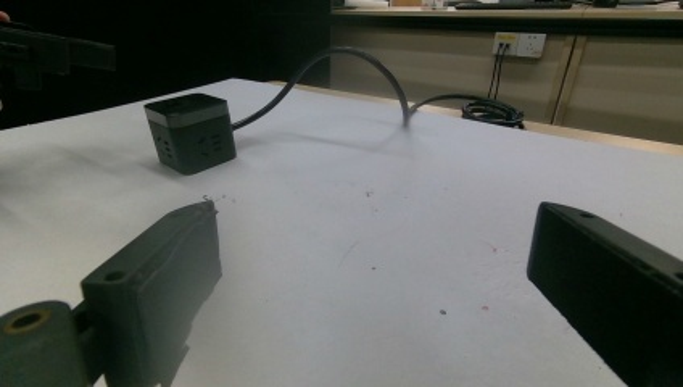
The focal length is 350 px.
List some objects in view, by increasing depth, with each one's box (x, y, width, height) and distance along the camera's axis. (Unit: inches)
black cube power strip: [145, 94, 92, 80]; 12.0 in
coiled black cable: [234, 47, 177, 84]; 13.4 in
coiled black cable: [411, 94, 113, 35]; 18.3 in
white wall socket: [515, 34, 31, 24]; 49.0 in
white wall socket: [493, 32, 26, 24]; 49.9 in

